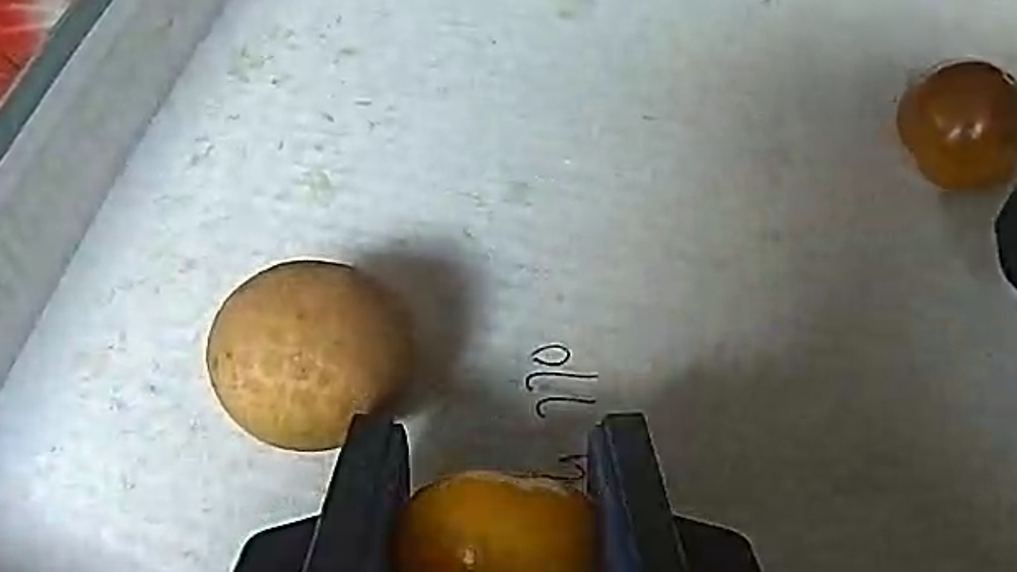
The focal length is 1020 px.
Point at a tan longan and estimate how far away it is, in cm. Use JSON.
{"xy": [310, 356], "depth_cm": 12.4}
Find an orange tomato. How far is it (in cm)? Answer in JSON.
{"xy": [495, 571], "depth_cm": 10.2}
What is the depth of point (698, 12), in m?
0.194
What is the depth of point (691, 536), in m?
0.096
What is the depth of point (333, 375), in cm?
12.5
